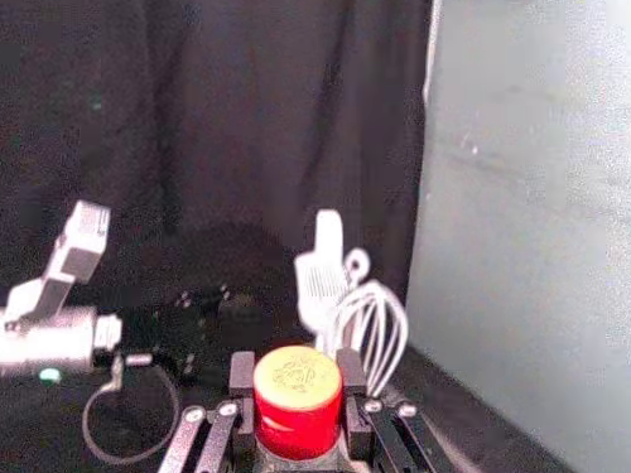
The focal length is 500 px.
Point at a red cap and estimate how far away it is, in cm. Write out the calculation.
Location: (297, 428)
Edges: (297, 346), (297, 459)
Apparent size = 459 - 346 = 113 px
Physical size ~ 3.0 cm
Distance from the camera = focal length * physical size / apparent size = 500 * 3.0 / 113 = 13.3 cm
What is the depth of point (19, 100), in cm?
72.2
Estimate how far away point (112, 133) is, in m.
0.784
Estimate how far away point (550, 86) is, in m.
0.714
